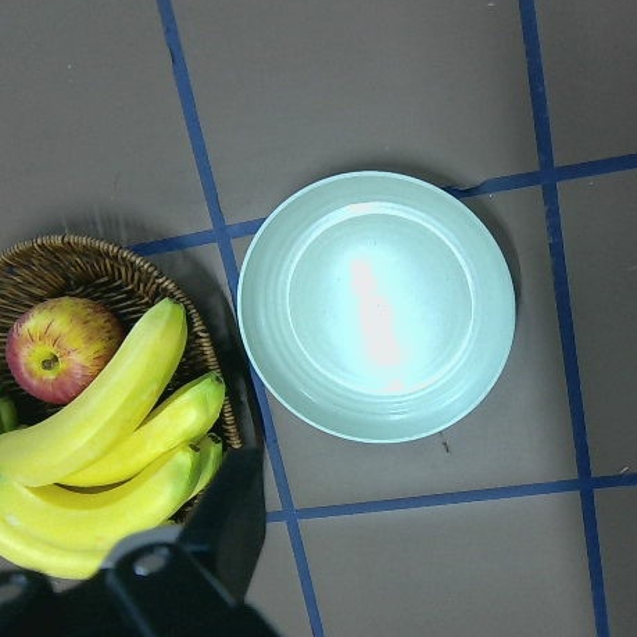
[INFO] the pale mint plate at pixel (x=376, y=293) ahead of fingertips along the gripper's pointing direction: 311 millimeters
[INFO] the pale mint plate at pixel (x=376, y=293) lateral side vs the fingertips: Left
